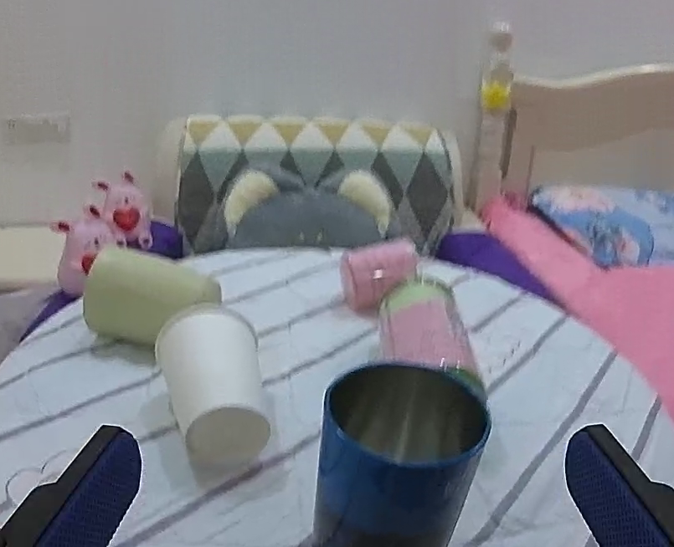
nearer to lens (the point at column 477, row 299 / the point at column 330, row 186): the point at column 477, row 299
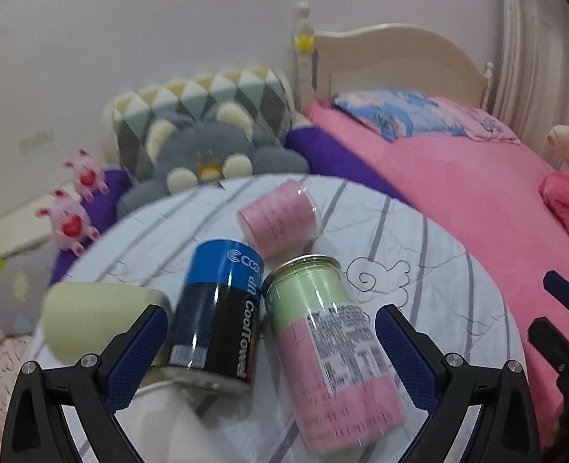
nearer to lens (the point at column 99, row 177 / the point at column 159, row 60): the point at column 99, row 177
